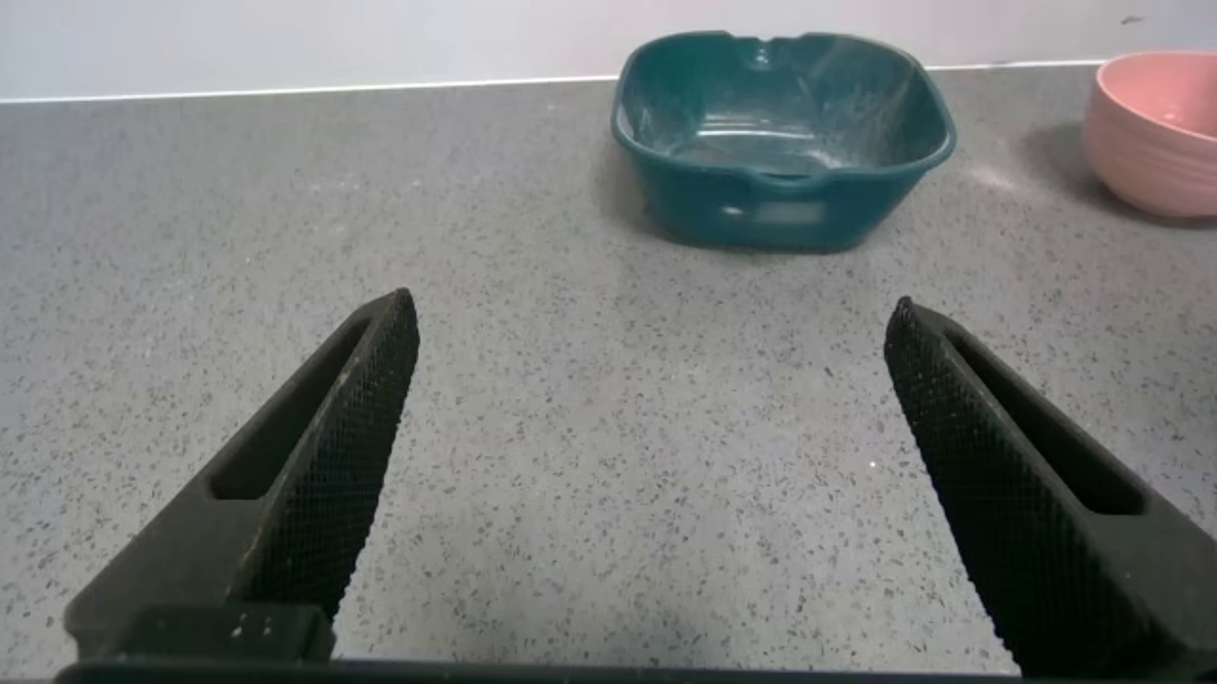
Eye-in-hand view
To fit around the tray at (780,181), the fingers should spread 19.8 cm.
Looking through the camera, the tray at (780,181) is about 35.4 cm away.
